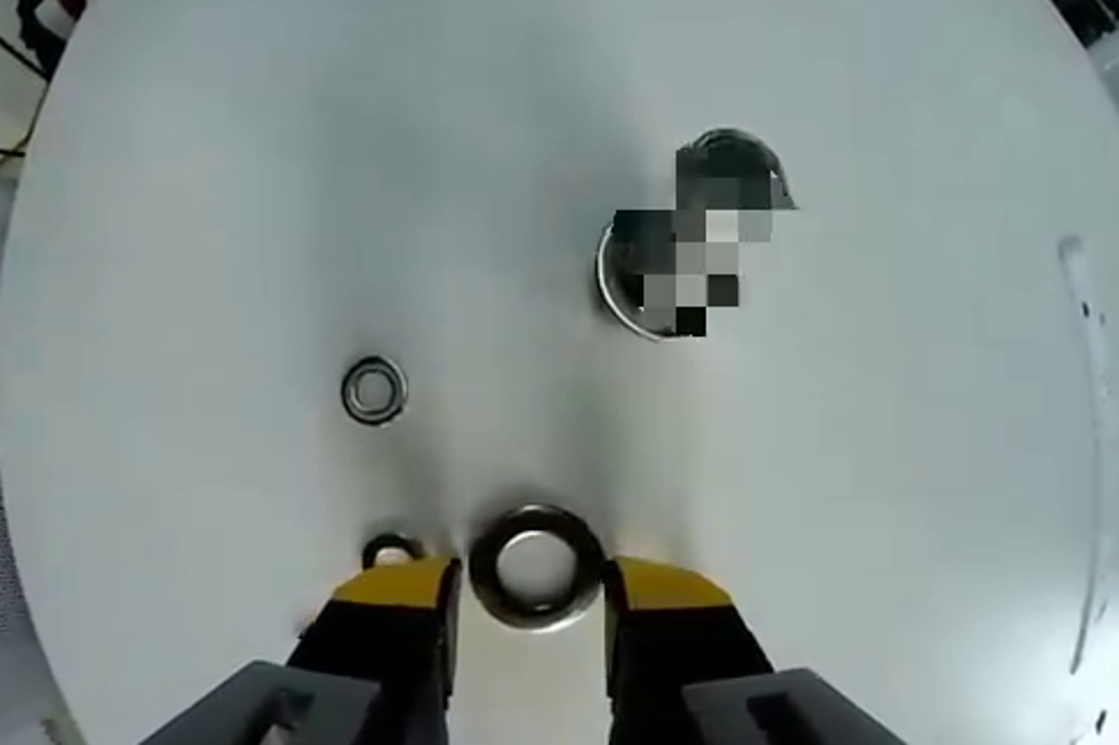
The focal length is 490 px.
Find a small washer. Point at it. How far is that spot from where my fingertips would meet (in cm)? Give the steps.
Where the fingertips would meet: at (519, 577), depth ≈ 12.5 cm
Small washer: at (377, 390), depth ≈ 13.4 cm
Forward = object depth − fingertip depth = 13.4 − 12.5 = 0.9 cm
Right of the fingertips ≈ -4.0 cm
Down from the fingertips ≈ -5.1 cm
Straight-line distance = √(forward² + right² + down²) = √(0.9² + (-4.0)² + (-5.1)²) = 6.5 cm
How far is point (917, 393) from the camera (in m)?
0.126
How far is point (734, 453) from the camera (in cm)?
12.7
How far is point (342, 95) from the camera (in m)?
0.153
